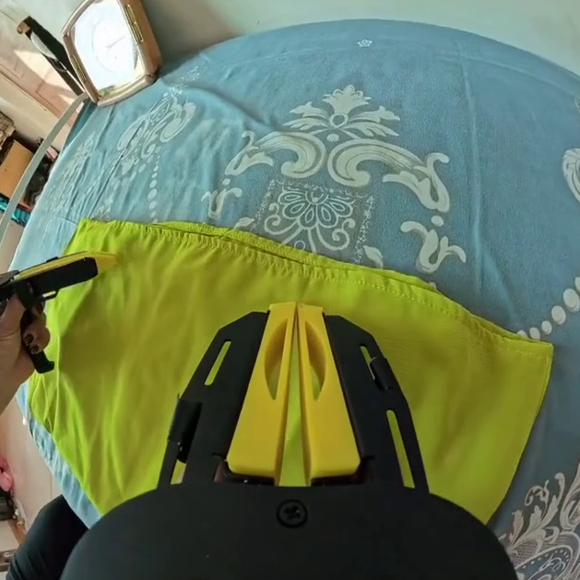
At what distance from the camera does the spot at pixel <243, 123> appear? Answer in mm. 368 millimeters
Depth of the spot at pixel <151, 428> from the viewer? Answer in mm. 260 millimeters
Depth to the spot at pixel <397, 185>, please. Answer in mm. 258 millimeters
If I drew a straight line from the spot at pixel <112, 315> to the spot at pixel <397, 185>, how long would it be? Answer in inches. 16.3 inches
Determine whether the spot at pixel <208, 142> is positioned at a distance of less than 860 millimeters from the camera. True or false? true
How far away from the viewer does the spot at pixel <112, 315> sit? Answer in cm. 33.0 centimeters
